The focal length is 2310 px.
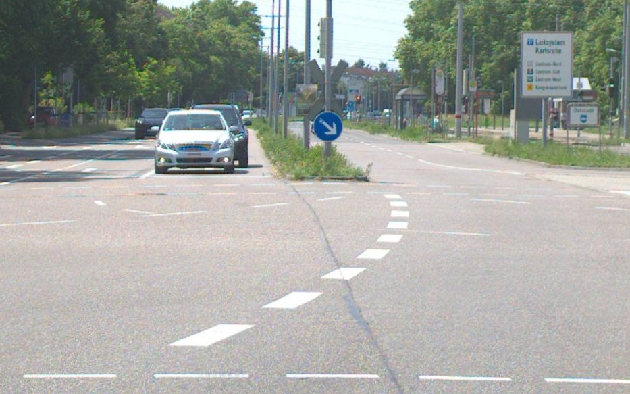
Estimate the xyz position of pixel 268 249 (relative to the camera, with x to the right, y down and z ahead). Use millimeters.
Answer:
(-492, 549, 24501)

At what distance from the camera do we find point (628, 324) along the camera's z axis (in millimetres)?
16447

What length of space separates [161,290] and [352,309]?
218 cm

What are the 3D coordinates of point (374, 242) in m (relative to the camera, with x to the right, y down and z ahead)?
(0.66, 0.51, 25.79)

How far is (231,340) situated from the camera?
48.6 ft

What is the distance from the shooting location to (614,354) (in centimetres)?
1439

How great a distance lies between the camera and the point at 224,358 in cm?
1353

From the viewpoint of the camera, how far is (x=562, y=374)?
43.5 ft

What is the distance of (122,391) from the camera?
12.0m

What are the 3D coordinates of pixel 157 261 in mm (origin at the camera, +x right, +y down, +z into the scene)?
(-1506, 613, 22190)

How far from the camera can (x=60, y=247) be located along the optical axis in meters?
24.3

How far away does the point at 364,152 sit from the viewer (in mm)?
45944

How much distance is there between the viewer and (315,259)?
894 inches
